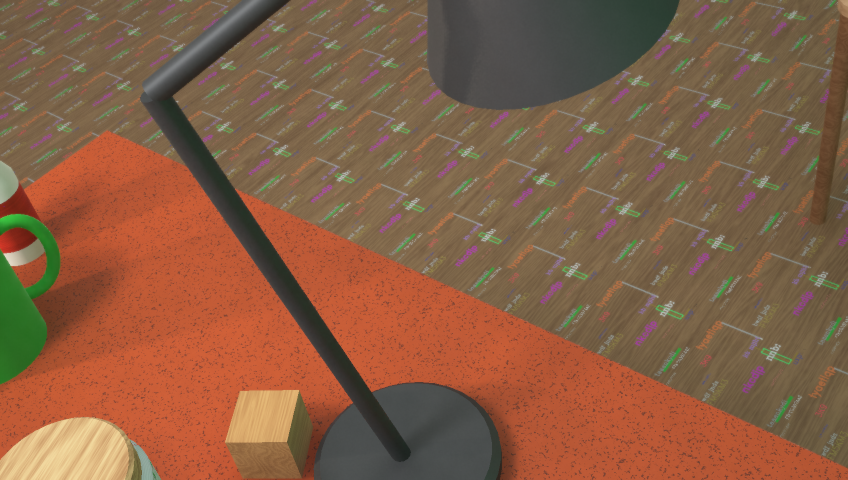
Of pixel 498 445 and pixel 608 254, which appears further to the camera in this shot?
pixel 608 254

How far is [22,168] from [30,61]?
0.499 m

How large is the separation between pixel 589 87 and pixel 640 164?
1.663m

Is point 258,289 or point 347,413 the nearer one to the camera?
point 347,413

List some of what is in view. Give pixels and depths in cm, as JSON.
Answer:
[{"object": "cube", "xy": [270, 434], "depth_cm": 60.9}]

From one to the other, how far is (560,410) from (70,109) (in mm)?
2134

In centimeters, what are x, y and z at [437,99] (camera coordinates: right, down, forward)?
(3.1, -32.1, 227.8)

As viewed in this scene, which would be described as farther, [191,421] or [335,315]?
[335,315]

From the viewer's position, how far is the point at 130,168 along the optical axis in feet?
2.958

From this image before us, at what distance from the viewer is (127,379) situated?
2.342 ft

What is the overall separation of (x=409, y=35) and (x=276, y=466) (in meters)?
1.987

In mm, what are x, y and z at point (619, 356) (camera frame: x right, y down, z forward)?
(326, 194, 1661)

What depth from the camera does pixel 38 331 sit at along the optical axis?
0.746 meters

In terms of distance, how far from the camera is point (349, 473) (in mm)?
605

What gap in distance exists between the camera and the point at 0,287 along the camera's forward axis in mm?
701

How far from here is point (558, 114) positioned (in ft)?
7.113

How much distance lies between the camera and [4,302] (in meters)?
0.706

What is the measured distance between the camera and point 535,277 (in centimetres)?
182.3
